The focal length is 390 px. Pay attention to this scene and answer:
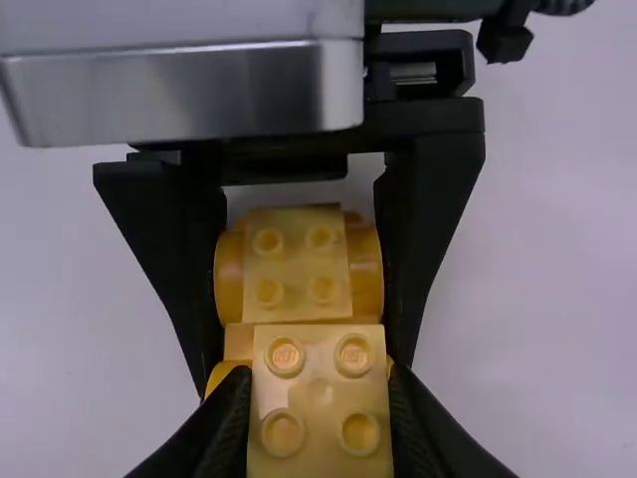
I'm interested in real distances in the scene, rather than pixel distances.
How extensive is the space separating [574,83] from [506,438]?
190mm

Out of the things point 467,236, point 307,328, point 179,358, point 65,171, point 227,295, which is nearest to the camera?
point 307,328

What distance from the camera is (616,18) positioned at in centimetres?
23.8

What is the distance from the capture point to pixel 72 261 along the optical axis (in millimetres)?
164

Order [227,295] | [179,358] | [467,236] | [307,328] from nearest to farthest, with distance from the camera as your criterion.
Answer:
[307,328], [227,295], [179,358], [467,236]

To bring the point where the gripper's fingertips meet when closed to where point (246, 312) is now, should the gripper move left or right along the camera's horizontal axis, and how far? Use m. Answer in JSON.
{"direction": "left", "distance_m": 0.021}

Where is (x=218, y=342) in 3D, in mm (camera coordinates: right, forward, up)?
(-32, 125, -32)

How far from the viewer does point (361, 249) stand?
0.395 feet

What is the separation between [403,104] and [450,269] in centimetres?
8.4

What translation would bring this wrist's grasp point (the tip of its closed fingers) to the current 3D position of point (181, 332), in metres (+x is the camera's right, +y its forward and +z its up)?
(-0.041, 0.019, 0.009)

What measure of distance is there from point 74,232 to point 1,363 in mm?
58

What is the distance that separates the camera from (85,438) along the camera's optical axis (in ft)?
0.430

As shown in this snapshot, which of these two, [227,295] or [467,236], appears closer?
[227,295]

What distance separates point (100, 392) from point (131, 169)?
0.089m

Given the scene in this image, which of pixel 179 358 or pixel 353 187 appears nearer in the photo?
pixel 179 358

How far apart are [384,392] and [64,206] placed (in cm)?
16.8

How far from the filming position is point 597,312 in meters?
0.149

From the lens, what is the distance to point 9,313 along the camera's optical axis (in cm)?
15.4

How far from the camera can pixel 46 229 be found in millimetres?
172

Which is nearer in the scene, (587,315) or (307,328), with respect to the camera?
(307,328)

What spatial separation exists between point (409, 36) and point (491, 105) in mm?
124

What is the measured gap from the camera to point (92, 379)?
0.460 feet

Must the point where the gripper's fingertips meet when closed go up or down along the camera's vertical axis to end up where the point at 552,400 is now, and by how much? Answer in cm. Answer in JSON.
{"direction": "down", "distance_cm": 2.0}

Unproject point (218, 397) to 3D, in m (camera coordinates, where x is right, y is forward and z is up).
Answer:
(-0.019, 0.074, -0.029)

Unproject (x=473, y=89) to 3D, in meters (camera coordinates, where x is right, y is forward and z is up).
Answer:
(0.083, 0.210, 0.084)

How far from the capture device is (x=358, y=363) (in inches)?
3.53

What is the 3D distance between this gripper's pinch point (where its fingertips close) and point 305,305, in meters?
0.023
